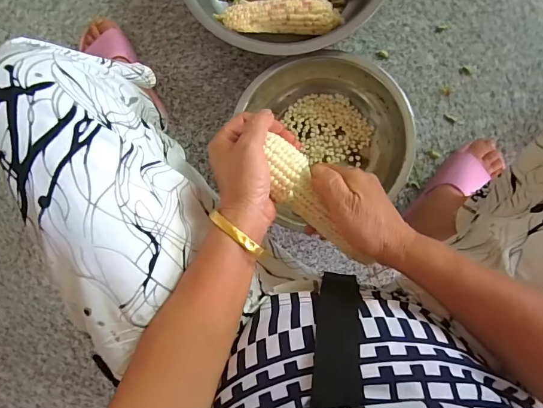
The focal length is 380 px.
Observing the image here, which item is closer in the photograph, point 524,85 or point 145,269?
point 145,269

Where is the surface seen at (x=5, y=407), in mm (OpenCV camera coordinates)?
(-488, 372, 698)

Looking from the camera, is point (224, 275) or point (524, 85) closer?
point (224, 275)

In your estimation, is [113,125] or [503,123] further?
[503,123]

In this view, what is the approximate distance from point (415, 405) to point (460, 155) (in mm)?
516

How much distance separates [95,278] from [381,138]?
0.49 meters

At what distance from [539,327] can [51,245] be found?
0.35 metres

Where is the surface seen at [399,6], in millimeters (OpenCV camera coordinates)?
(223, -344, 654)

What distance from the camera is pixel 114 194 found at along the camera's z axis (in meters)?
0.29

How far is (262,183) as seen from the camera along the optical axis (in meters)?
0.32

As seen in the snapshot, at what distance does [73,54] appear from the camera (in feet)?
1.03

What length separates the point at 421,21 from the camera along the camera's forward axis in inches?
25.53

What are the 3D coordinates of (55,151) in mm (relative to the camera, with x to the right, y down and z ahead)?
(-154, -37, 267)

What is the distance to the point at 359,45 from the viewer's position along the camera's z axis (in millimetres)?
657

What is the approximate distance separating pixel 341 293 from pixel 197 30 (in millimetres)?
555

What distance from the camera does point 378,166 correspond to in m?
0.60

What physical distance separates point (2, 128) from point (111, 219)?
0.09 metres

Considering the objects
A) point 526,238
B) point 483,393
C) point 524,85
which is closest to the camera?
point 483,393

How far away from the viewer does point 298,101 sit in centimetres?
65.4

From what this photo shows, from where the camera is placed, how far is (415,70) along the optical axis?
647 millimetres

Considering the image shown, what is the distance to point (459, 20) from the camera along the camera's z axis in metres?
0.64

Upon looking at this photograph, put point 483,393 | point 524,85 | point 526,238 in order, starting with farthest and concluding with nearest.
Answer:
point 524,85
point 526,238
point 483,393

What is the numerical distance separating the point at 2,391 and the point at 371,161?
2.565 ft
